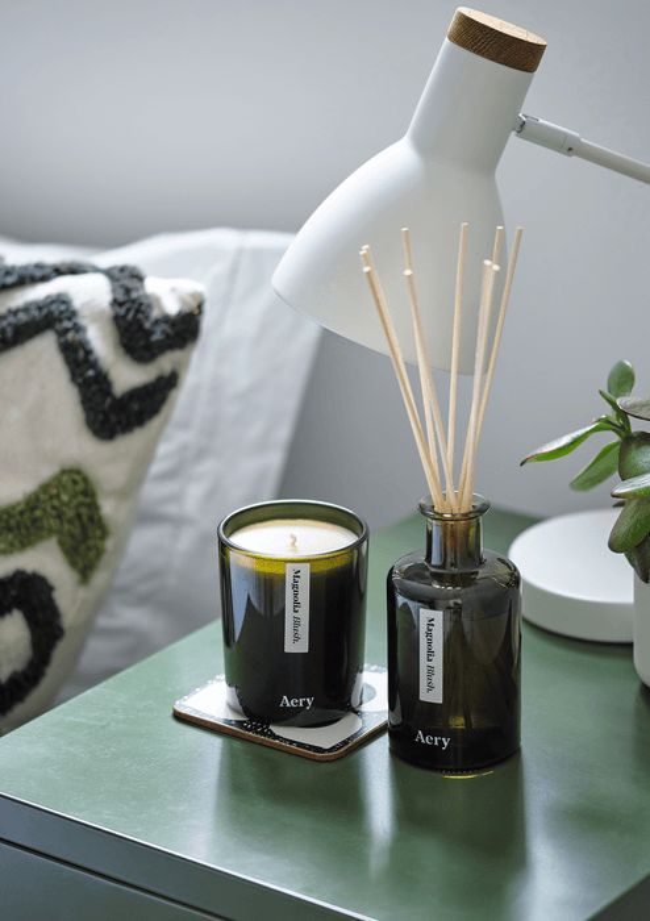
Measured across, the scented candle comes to 8 cm.
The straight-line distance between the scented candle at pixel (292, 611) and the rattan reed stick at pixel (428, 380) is 15 cm.
